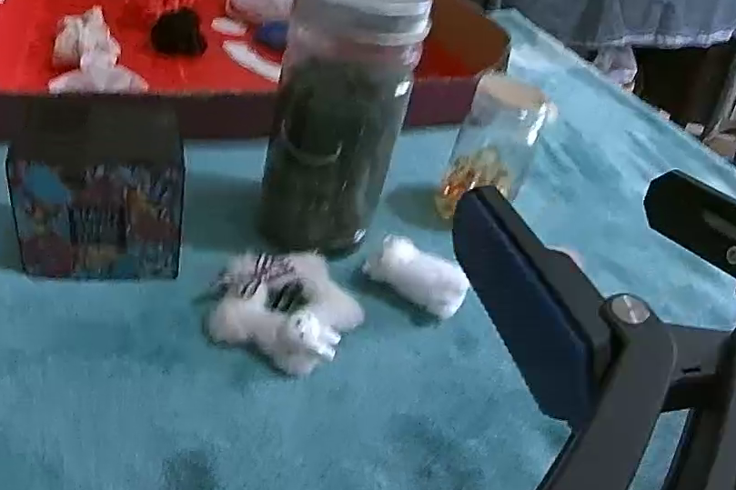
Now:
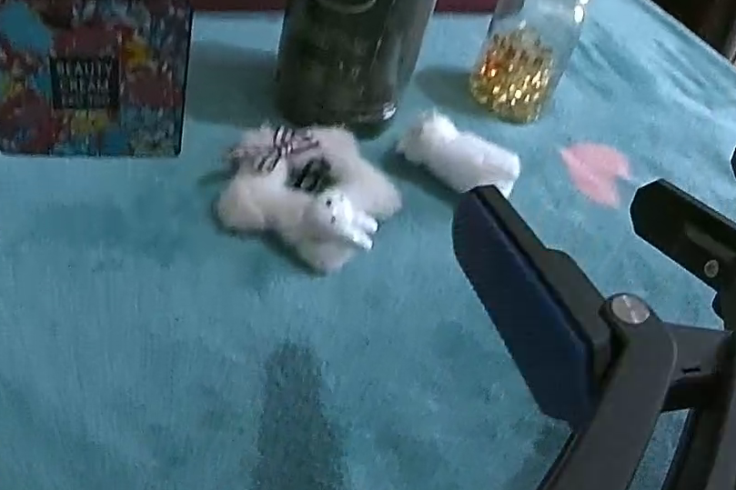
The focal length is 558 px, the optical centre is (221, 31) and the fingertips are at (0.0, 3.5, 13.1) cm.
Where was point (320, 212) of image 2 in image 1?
[291, 330]
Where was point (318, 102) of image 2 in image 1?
[296, 229]
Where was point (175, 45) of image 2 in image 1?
[170, 198]
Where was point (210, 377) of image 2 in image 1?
[202, 458]
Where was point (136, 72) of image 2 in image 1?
[139, 217]
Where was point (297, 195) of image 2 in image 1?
[273, 315]
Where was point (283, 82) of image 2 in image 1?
[266, 209]
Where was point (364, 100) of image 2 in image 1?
[335, 228]
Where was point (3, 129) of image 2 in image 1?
[28, 258]
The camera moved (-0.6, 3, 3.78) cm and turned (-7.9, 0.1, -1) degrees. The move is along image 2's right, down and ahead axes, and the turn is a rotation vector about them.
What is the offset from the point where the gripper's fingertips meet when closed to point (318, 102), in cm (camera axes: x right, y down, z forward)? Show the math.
In image 1: (296, 229)
Lens distortion: too large to triangulate
Estimated depth: about 21.4 cm
Right of the camera = (x - centre x) * depth / focal length = (318 - 221) * 21.4 / 558 = 3.7 cm
Down from the camera = (y - centre y) * depth / focal length = (102 - 31) * 21.4 / 558 = 2.7 cm
Offset = (right, down, depth) - fingertips = (3.7, 2.7, 21.4) - (0.0, 3.5, 13.1) = (3.7, -0.8, 8.3) cm
Would the fingertips close on that exact spot? no
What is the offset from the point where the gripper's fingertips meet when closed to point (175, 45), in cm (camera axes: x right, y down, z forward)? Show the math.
In image 1: (170, 198)
Lens distortion: too large to triangulate
Estimated depth: about 17.6 cm
Right of the camera = (x - centre x) * depth / focal length = (175 - 221) * 17.6 / 558 = -1.5 cm
Down from the camera = (y - centre y) * depth / focal length = (45 - 31) * 17.6 / 558 = 0.4 cm
Offset = (right, down, depth) - fingertips = (-1.5, 0.4, 17.6) - (0.0, 3.5, 13.1) = (-1.5, -3.1, 4.5) cm
Would the fingertips close on that exact spot? no
